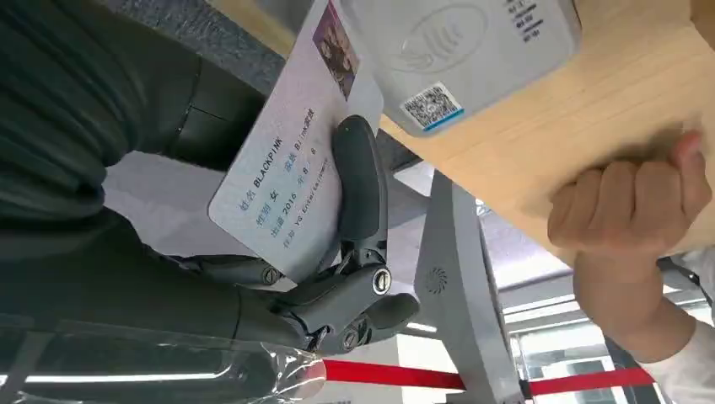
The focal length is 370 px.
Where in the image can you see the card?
(290, 161)

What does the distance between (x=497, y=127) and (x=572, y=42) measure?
0.298 feet

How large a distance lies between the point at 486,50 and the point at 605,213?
0.196 meters

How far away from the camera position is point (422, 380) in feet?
3.420

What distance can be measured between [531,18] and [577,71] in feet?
0.279

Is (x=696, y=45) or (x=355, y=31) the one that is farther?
(x=696, y=45)

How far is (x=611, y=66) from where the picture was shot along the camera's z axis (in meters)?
0.201

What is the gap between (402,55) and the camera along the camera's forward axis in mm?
147

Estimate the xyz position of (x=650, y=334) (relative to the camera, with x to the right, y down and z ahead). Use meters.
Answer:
(0.397, 0.177, 0.490)

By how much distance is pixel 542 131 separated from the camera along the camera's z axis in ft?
0.801

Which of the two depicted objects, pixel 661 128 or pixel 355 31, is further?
pixel 661 128

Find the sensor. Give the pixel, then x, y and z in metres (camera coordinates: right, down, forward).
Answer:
(459,50), at (0.041, -0.063, 0.148)

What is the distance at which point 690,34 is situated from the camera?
18.7 centimetres

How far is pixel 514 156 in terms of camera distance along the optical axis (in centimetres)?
26.7

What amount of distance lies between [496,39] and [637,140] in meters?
0.190

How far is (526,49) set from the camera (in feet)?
0.489

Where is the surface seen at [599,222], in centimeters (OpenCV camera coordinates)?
(18.4, 1.4, 27.5)

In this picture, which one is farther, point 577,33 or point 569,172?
point 569,172

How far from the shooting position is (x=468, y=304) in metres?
1.343
